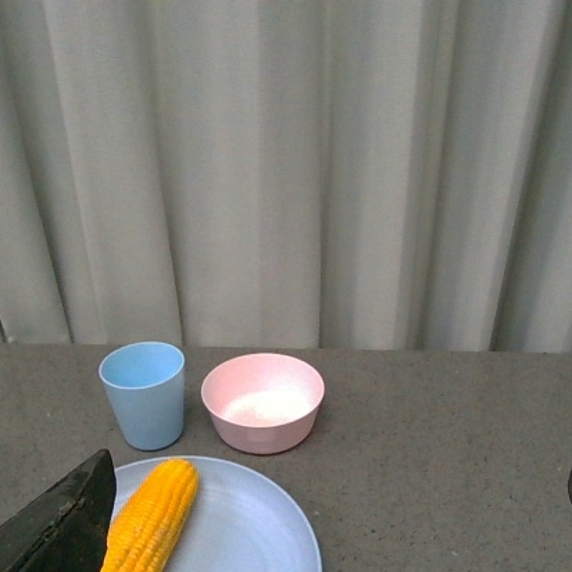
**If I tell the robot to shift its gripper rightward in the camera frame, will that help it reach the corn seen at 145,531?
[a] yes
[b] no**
b

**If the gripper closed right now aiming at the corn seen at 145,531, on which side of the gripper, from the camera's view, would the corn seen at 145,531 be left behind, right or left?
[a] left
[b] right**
a

